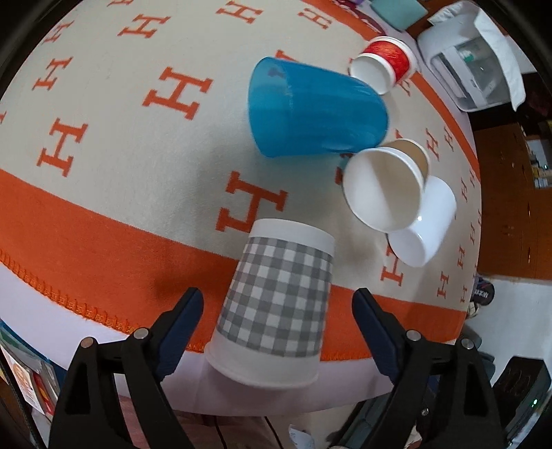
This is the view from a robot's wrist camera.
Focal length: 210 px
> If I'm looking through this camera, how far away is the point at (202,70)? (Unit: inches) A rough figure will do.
approx. 5in
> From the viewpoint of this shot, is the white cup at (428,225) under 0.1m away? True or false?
false
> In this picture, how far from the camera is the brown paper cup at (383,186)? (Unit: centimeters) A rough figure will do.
approx. 15cm
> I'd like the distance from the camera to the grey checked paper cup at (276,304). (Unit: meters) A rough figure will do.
approx. 0.09m
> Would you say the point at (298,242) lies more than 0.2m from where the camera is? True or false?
false
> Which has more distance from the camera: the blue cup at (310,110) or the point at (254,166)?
the point at (254,166)
